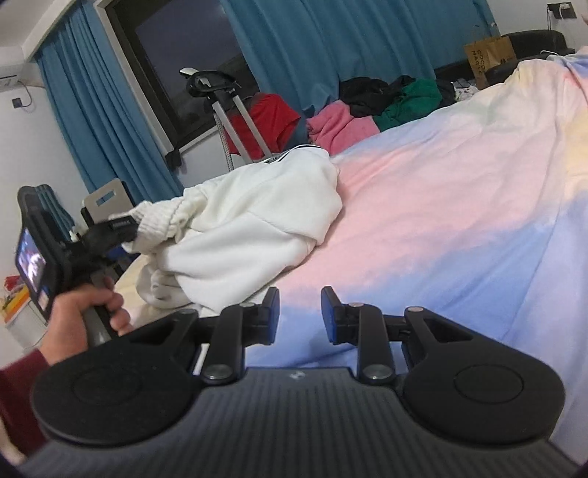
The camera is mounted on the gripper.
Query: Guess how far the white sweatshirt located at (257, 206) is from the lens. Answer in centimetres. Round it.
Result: 30
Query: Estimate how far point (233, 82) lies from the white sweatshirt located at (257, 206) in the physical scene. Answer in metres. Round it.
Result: 1.17
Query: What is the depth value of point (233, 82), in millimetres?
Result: 1179
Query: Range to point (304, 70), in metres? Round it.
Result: 1.36
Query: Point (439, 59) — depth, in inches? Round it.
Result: 49
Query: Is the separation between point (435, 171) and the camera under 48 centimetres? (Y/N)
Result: Y
